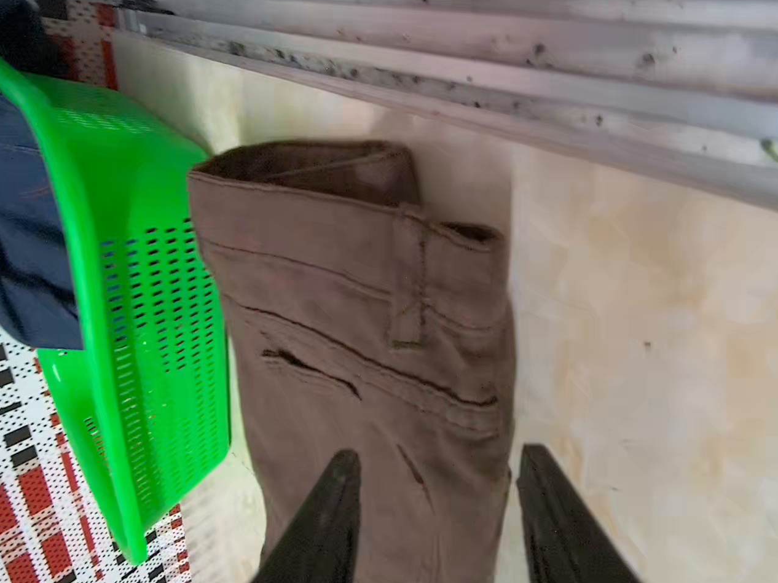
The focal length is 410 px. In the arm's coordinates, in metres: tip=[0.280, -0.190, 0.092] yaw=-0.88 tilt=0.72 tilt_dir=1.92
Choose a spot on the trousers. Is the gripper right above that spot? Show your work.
Trousers: pixel (367, 313)
Going straight down, the gripper lands at: (577, 350)
Error right in the image ≈ -0.076 m
Error up in the image ≈ 0.005 m
Image right, in the arm's axes = (cos(yaw), sin(yaw)) = (cos(-0.88), sin(-0.88)) = (0.637, -0.771)
Image up, in the arm's axes = (-sin(yaw), cos(yaw)) = (0.771, 0.637)
Move = error right × image right + error up × image up = -0.076 × (0.637, -0.771) + 0.005 × (0.771, 0.637) = (-0.045, 0.062) m
New position = tip + move = (0.280, -0.190) + (-0.045, 0.062) = (0.235, -0.128) m
Distance to move = √((-0.045)² + 0.062²) = 0.077 m
Lined up (within 0.02 m)? 0.077 ≥ 0.02, so no
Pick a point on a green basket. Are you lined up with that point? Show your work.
Green basket: pixel (138, 389)
Going straight down, the gripper lands at: (577, 350)
Error right in the image ≈ -0.281 m
Error up in the image ≈ -0.091 m
Image right, in the arm's axes = (cos(yaw), sin(yaw)) = (cos(-0.88), sin(-0.88)) = (0.637, -0.771)
Image up, in the arm's axes = (-sin(yaw), cos(yaw)) = (0.771, 0.637)
Move = error right × image right + error up × image up = -0.281 × (0.637, -0.771) + (-0.091) × (0.771, 0.637) = (-0.249, 0.159) m
New position = tip + move = (0.280, -0.190) + (-0.249, 0.159) = (0.031, -0.031) m
Distance to move = √((-0.249)² + 0.159²) = 0.295 m
Lined up (within 0.02 m)? 0.295 ≥ 0.02, so no
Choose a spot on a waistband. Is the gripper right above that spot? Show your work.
Waistband: pixel (318, 205)
Going straight down, the gripper lands at: (577, 350)
Error right in the image ≈ -0.100 m
Error up in the image ≈ 0.046 m
Image right, in the arm's axes = (cos(yaw), sin(yaw)) = (cos(-0.88), sin(-0.88)) = (0.637, -0.771)
Image up, in the arm's axes = (-sin(yaw), cos(yaw)) = (0.771, 0.637)
Move = error right × image right + error up × image up = -0.100 × (0.637, -0.771) + 0.046 × (0.771, 0.637) = (-0.028, 0.106) m
New position = tip + move = (0.280, -0.190) + (-0.028, 0.106) = (0.252, -0.084) m
Distance to move = √((-0.028)² + 0.106²) = 0.110 m
Lined up (within 0.02 m)? 0.110 ≥ 0.02, so no
